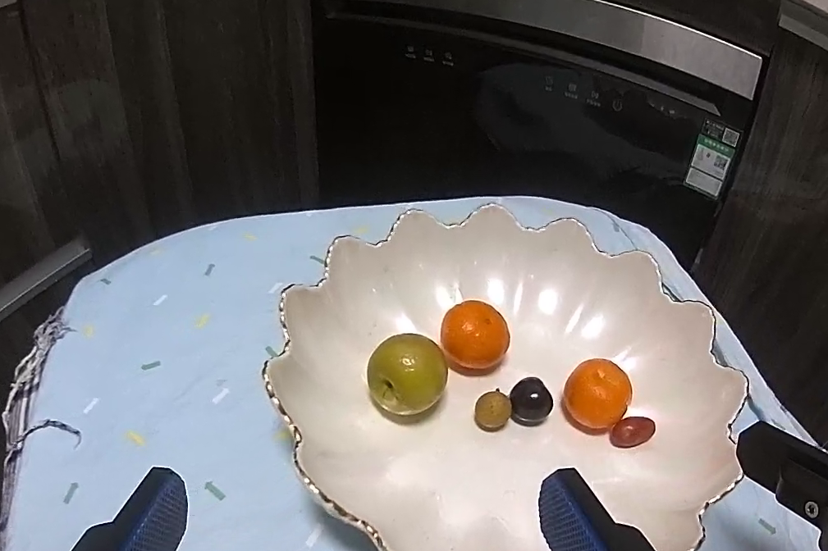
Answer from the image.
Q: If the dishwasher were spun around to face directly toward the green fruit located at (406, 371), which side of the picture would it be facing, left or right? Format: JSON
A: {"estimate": "left"}
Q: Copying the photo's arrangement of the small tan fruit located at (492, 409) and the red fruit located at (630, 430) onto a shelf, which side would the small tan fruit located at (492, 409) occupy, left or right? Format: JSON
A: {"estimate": "left"}
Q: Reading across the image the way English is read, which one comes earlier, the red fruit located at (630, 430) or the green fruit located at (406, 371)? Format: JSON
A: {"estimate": "the green fruit"}
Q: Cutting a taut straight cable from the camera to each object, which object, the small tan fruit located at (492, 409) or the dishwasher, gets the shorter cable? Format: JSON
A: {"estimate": "the small tan fruit"}
